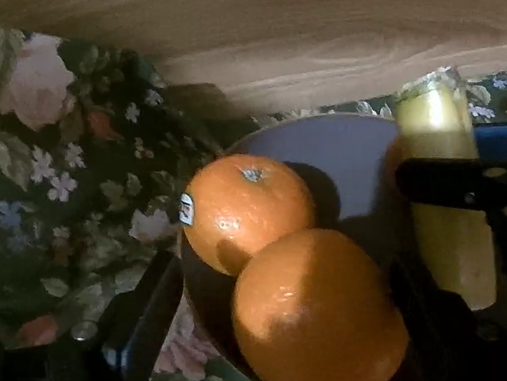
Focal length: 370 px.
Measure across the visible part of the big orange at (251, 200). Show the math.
Physical size ≈ 5.8 cm
Edges: (188, 241), (295, 172)
Size in pixels = √((295 - 188)² + (241 - 172)²) = 127 px
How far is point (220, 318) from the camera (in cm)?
14.9
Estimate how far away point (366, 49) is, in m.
0.28
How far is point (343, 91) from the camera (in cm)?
30.1
